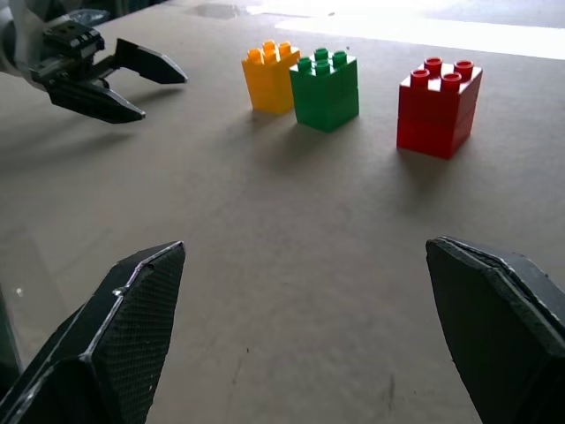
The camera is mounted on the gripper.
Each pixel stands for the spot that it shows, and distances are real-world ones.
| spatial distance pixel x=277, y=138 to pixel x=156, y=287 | 18 centimetres |
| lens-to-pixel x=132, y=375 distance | 7 centimetres |
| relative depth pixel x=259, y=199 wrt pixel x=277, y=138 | -5 centimetres |
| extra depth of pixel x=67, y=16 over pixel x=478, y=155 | 10 centimetres |
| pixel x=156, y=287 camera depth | 8 centimetres |
